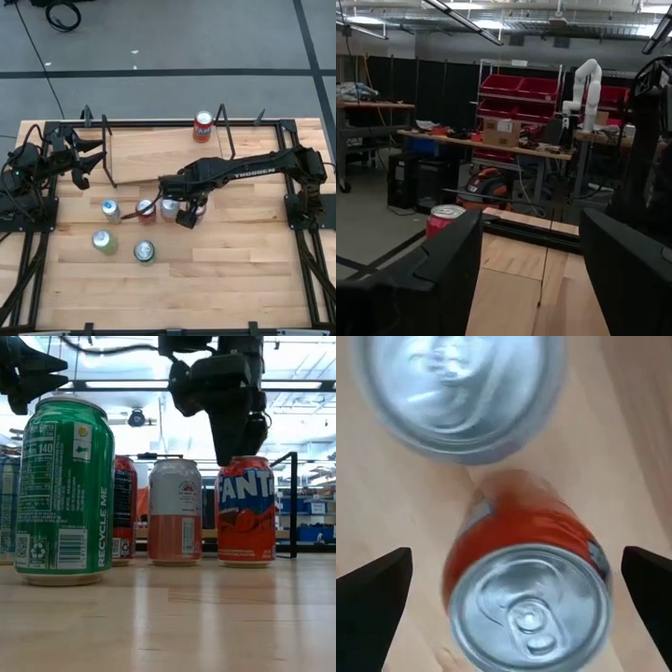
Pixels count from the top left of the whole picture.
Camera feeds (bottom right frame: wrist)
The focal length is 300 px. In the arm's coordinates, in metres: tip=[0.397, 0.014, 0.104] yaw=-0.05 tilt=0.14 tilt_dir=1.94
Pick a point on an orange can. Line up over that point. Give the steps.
Orange can: at (529, 587)
Going straight down, the gripper lands at: (522, 557)
Offset right in the image ≈ 0.001 m
Offset up in the image ≈ -0.003 m
Image right, in the arm's axes = (cos(yaw), sin(yaw)) = (cos(-0.05), sin(-0.05)) = (0.999, -0.050)
Image up, in the arm's axes = (-sin(yaw), cos(yaw)) = (0.050, 0.999)
Move = offset right × image right + offset up × image up = 0.001 × (0.999, -0.050) + (-0.003) × (0.050, 0.999) = (0.001, -0.003) m
Goal = tip + move = (0.397, 0.014) + (0.001, -0.003) = (0.398, 0.011) m
Length of the move = √(0.001² + (-0.003)²) = 0.003 m
Lined up before moving (within 0.02 m)? 0.003 < 0.02, so yes
